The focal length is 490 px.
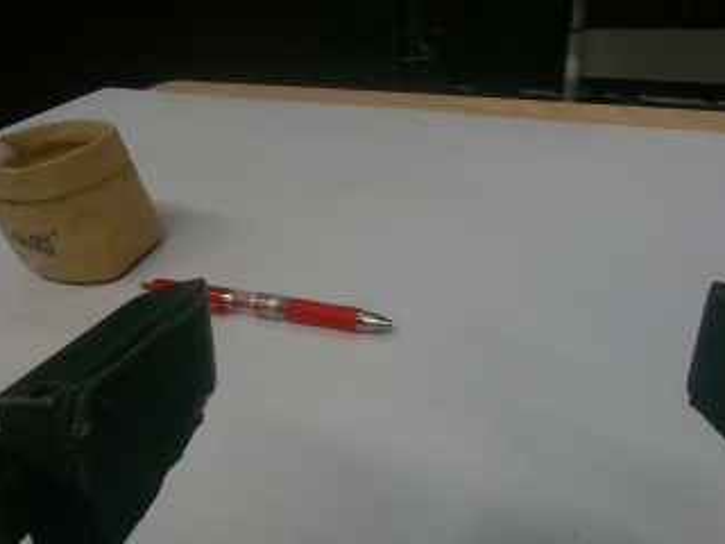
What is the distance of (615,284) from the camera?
23.7 cm

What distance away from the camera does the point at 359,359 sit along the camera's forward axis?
22.5cm

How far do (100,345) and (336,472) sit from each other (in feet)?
0.440

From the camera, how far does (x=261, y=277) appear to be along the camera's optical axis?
286 millimetres

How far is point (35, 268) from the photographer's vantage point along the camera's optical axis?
0.306 meters

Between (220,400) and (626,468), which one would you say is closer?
(626,468)

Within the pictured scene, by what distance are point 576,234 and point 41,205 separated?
29.0cm

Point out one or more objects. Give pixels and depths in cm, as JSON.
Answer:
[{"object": "pot", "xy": [62, 202], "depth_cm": 27.0}, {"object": "pen", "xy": [291, 309], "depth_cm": 24.6}]

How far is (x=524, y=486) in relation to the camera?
0.545 feet

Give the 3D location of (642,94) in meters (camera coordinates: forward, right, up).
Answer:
(1.692, 1.008, 0.642)

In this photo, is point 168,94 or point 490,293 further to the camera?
point 168,94

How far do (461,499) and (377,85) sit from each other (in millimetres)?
1614

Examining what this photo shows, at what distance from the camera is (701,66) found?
56.49 inches

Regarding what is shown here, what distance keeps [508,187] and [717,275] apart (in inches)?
5.40

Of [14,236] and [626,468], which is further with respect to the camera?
[14,236]

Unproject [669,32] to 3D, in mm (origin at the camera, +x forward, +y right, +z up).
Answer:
(1420, 934, 729)

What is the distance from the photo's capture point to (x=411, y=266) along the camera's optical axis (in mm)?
274

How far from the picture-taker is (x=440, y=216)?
1.013ft
